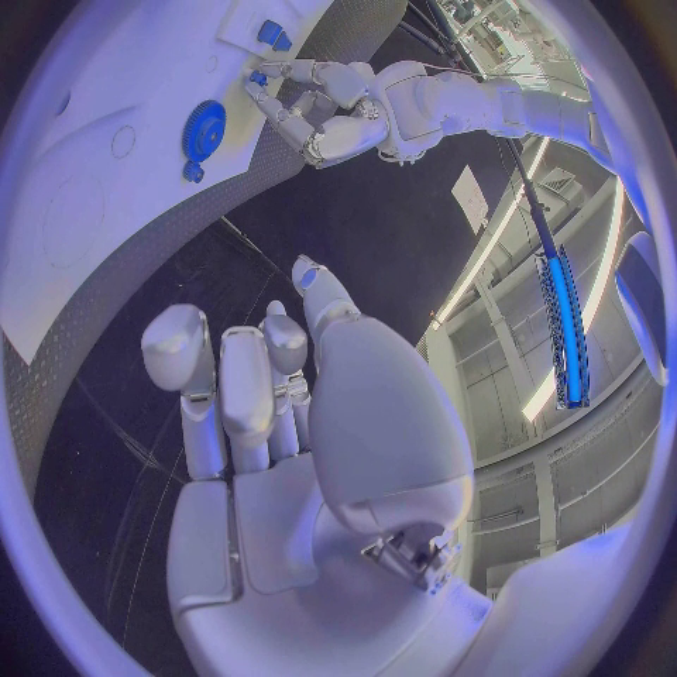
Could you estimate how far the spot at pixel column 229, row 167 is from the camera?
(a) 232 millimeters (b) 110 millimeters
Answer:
(a)
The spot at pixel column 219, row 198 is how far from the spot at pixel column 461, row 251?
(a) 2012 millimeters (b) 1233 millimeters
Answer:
(b)
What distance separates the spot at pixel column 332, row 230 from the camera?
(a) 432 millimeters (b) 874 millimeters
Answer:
(b)
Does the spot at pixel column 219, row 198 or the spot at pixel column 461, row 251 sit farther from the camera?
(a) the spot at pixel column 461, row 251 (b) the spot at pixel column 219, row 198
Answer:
(a)
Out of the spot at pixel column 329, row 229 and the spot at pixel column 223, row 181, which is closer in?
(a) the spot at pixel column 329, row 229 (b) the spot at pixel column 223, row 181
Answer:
(b)
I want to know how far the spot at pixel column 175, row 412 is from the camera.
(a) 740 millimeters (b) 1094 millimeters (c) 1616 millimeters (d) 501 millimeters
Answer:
(d)
